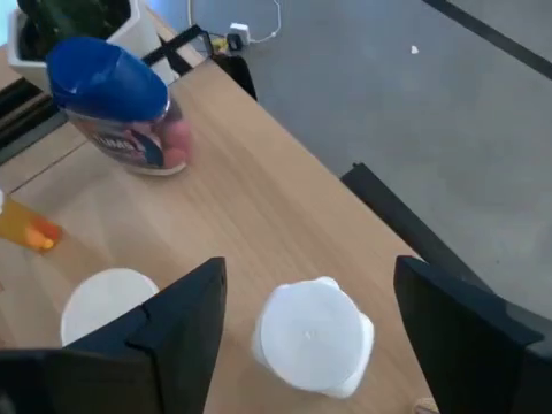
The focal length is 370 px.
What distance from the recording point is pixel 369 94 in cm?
149.6

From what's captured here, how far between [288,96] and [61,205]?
1364 mm

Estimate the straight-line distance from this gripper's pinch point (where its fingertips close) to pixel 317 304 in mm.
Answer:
37

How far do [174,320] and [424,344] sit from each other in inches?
2.35

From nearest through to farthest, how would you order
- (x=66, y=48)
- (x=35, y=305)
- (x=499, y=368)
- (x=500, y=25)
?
(x=499, y=368), (x=66, y=48), (x=35, y=305), (x=500, y=25)

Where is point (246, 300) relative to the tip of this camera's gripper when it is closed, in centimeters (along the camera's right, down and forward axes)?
(-3.0, 3.9, 12.0)

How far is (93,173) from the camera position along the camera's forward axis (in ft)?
0.917

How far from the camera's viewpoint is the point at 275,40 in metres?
1.670

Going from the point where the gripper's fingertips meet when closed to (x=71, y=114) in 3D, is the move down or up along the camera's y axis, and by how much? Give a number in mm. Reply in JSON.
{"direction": "up", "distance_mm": 72}

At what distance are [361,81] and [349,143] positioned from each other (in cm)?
30.5

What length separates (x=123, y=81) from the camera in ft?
0.643

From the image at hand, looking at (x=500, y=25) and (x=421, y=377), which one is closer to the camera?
(x=421, y=377)

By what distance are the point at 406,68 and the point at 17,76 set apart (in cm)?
140.3

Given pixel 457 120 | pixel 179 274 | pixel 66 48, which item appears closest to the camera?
pixel 66 48

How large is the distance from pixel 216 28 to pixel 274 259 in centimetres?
176.0

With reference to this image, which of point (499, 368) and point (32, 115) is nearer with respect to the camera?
point (499, 368)

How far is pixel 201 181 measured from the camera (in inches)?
10.48

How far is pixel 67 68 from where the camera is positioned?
0.646 feet

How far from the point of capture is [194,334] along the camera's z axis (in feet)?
0.249

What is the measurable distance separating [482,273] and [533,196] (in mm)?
339

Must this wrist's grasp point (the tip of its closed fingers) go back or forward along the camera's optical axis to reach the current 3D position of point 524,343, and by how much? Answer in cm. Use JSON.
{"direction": "back", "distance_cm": 5.0}

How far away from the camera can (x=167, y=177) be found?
0.271 metres

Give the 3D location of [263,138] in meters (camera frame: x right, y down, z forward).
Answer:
(-0.009, -0.050, 0.274)

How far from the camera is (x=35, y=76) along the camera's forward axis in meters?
0.362

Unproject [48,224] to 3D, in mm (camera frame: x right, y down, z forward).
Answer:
(-154, 12, 253)

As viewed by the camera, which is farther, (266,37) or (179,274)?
(266,37)

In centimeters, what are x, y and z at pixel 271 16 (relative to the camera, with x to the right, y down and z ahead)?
(-1.8, -88.7, 173.3)
